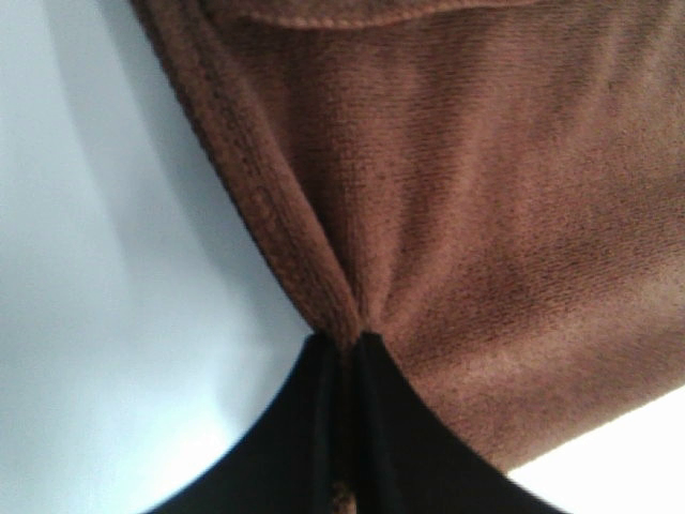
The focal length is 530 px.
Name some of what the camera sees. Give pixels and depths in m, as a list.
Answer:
- hem (280, 239): 0.116 m

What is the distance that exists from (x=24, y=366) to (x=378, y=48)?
108 millimetres

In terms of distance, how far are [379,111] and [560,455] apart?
0.159m

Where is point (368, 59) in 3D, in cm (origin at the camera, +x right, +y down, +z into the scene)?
(0.7, -4.3, 13.2)

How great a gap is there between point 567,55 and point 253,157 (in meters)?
0.108

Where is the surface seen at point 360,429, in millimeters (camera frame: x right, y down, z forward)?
(4, 35, 95)

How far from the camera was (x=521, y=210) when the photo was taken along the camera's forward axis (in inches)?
6.50

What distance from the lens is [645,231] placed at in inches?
7.41

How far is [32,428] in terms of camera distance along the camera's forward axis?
11.6 centimetres

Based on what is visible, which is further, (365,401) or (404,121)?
(404,121)

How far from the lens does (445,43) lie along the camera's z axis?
0.142 m

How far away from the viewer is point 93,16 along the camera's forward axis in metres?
0.101

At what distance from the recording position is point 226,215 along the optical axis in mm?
123

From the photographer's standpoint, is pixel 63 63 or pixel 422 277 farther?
pixel 422 277

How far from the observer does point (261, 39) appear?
0.402ft

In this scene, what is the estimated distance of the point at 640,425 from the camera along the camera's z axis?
0.763 ft

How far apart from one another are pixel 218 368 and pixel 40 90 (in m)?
0.074

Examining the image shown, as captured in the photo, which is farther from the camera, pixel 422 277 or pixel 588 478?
pixel 588 478
